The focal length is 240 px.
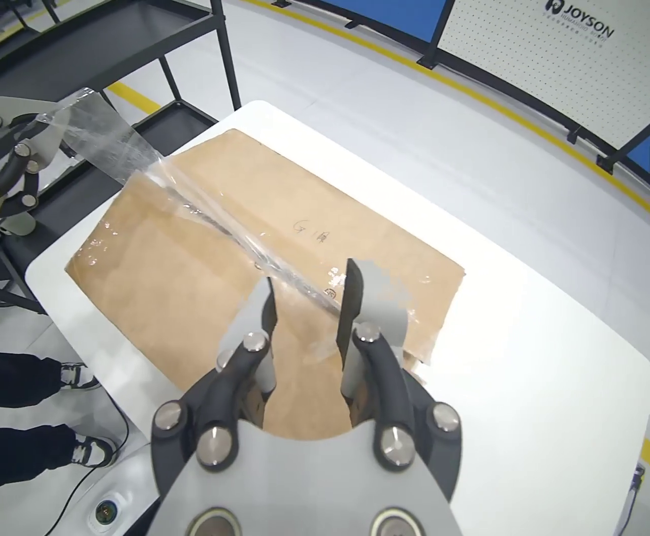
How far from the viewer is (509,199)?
1338 mm

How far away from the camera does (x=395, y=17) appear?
1699 mm

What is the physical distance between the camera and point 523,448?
32.1 cm

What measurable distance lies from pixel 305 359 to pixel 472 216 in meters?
1.422

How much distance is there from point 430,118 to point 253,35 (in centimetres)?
154.2

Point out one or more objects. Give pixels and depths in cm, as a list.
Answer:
- table [532, 354]: 37.1 cm

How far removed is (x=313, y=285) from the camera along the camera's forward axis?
7.97 inches

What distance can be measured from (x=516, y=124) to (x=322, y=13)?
6.228ft

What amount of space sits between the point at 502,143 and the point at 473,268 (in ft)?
5.517

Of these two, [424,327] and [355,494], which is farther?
[424,327]

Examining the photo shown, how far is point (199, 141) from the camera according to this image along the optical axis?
0.502 metres

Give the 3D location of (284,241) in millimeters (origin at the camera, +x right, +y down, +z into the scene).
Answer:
(-28, -23, 224)

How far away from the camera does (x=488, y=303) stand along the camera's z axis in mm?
399

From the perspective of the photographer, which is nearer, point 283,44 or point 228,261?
point 228,261

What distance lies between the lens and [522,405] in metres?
0.343

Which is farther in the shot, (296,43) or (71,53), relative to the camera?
(296,43)

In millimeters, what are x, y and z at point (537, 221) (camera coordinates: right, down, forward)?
(1246, -268, 1292)

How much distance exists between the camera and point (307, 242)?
0.227 metres
